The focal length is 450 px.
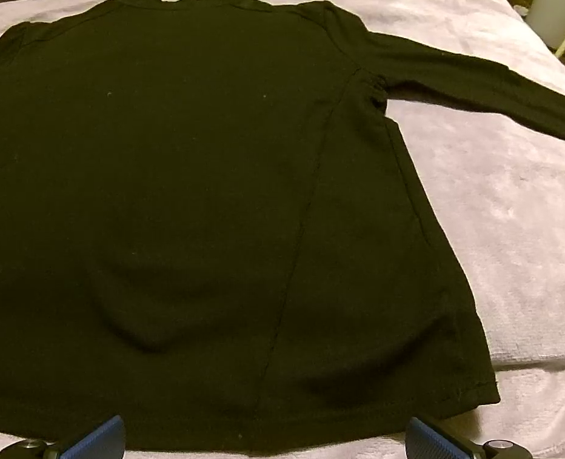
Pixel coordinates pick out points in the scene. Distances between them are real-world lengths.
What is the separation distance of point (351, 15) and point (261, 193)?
0.323 m

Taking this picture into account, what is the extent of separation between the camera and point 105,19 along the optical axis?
0.490 metres

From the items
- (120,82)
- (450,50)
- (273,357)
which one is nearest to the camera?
(273,357)

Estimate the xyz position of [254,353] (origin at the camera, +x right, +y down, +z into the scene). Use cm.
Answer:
(-1.4, 6.3, 22.6)

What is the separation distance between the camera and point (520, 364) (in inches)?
9.17

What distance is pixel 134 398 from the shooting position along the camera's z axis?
0.211 meters

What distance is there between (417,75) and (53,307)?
0.378m

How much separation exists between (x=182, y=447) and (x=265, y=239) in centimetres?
12.6

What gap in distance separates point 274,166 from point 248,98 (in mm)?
89

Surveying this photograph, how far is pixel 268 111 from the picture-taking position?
353mm

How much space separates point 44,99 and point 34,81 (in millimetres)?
48

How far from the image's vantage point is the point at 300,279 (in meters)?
0.248

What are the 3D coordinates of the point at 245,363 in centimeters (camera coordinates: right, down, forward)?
(-1.9, 6.8, 22.3)

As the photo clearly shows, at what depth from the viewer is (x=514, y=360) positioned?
9.08 inches

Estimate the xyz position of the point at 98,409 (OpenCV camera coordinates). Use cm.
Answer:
(-9.5, 9.0, 20.5)

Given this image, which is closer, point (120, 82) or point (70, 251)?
point (70, 251)

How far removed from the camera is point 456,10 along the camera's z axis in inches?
24.50

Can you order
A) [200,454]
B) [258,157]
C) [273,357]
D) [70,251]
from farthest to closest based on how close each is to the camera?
[258,157], [70,251], [273,357], [200,454]

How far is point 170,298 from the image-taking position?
9.48 inches

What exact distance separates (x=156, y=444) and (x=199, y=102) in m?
0.263

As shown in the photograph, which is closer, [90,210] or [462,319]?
[462,319]

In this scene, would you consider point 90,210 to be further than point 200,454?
Yes

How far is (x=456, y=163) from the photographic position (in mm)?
336
